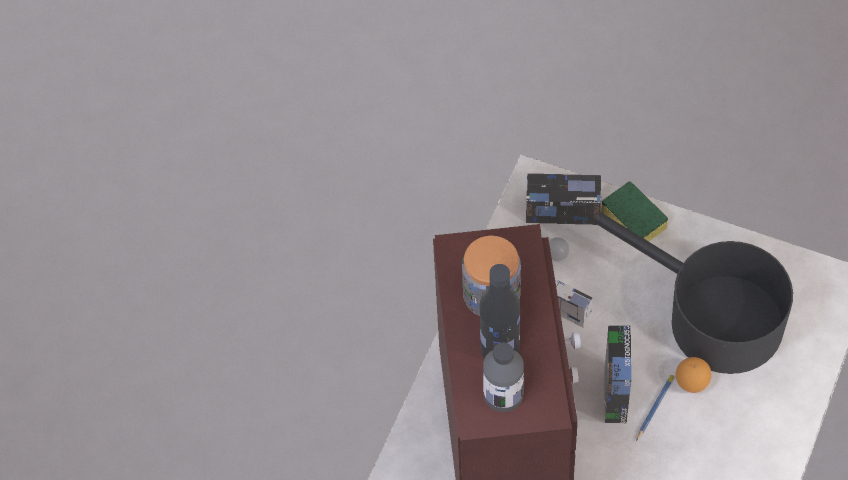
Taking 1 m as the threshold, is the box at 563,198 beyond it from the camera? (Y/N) Y
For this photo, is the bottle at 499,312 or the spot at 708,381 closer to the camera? The bottle at 499,312 is closer.
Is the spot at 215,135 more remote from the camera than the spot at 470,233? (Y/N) Y
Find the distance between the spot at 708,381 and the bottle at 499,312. That's roughly 0.61 m.
